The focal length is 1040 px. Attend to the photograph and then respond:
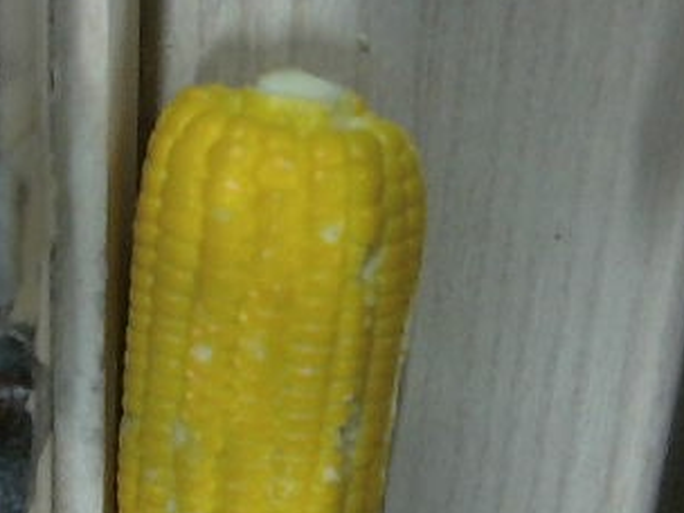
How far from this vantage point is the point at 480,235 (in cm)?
21.3

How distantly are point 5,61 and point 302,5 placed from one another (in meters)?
0.076

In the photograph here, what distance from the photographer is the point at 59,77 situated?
6.30 inches

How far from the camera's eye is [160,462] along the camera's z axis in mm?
178

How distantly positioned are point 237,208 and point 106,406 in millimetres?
46

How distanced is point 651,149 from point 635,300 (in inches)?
1.24

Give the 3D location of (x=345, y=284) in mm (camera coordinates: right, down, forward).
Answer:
(0, 4, 167)

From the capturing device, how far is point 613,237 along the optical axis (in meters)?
0.215

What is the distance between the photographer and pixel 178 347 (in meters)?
0.172

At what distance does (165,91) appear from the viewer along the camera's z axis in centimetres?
20.0

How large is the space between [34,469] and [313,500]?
4.7 centimetres

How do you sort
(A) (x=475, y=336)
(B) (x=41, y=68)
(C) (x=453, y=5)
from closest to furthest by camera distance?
(B) (x=41, y=68)
(C) (x=453, y=5)
(A) (x=475, y=336)

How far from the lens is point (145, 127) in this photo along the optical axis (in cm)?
19.7

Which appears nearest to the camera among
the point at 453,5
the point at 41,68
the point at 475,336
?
the point at 41,68

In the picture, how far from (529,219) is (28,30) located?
0.360 ft

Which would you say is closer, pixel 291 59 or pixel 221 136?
pixel 221 136

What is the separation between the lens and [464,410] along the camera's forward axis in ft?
0.742

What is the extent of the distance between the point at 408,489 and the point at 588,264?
62mm

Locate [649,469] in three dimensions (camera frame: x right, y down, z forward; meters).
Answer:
(0.065, 0.045, 0.233)

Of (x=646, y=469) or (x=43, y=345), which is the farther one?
(x=646, y=469)

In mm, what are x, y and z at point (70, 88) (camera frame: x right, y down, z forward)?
(-43, -27, 161)

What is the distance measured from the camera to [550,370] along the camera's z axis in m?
0.224

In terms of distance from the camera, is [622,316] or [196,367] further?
[622,316]
